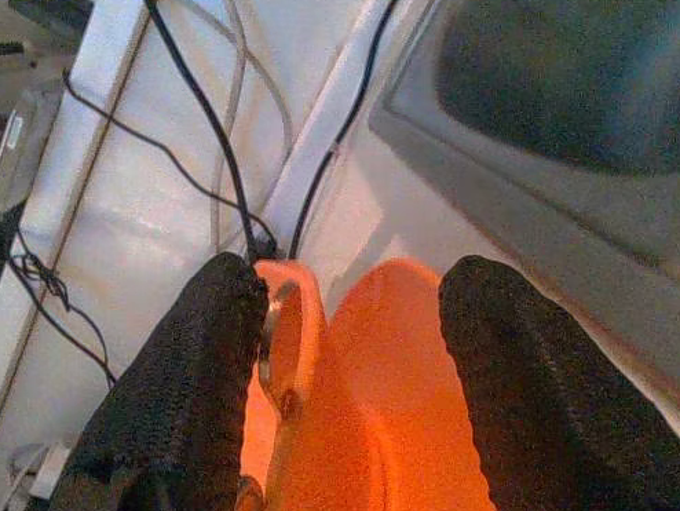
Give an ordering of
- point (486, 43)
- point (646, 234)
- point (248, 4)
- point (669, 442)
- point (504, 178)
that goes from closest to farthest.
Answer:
point (669, 442)
point (646, 234)
point (504, 178)
point (486, 43)
point (248, 4)

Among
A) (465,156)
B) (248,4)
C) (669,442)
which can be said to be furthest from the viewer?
(248,4)

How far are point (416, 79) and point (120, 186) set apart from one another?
285mm

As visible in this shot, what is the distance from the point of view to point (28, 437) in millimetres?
604

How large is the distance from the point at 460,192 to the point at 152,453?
0.214 m

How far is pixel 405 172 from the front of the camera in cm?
33.6

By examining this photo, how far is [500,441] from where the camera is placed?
80mm

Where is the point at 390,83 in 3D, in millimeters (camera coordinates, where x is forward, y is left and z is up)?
(429, -38, 133)

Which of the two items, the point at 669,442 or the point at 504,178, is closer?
the point at 669,442

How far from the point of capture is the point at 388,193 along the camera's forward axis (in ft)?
1.141

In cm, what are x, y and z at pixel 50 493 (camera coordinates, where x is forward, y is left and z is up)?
(51.3, 27.6, -22.7)

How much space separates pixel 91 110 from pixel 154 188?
86 millimetres

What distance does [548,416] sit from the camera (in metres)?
0.069

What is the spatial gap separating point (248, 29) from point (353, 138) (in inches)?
5.06

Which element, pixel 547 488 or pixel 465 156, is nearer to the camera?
pixel 547 488

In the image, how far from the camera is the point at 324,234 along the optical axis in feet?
1.433

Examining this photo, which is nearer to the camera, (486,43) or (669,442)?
(669,442)

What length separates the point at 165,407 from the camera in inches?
2.54

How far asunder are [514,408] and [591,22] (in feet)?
1.346

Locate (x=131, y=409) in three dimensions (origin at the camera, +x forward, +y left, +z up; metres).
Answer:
(0.065, 0.025, -0.018)

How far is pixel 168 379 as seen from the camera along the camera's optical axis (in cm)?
6.8

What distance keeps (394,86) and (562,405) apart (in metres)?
0.383

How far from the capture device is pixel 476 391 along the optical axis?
0.090 m
